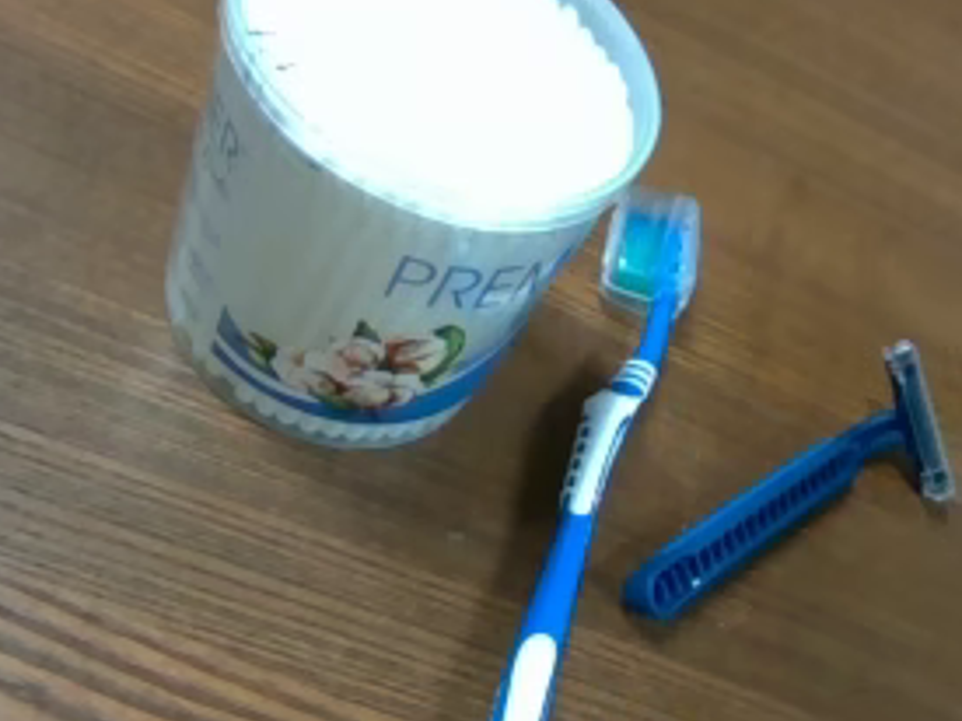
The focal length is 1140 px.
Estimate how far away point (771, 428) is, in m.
0.30
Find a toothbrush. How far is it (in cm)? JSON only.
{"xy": [648, 274], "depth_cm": 29.8}
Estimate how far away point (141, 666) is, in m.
0.20
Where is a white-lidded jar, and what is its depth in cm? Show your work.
Position in the image: (355, 281)
Edge pixels: (201, 131), (599, 210)
Size in pixels = √((599 - 201)² + (210 - 131)²) = 406 px
True size ≈ 7.0 cm
Depth = focal length × true size / size in pixels = 1140 × 7.0 / 406 = 19.7 cm
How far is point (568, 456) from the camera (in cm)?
26.4
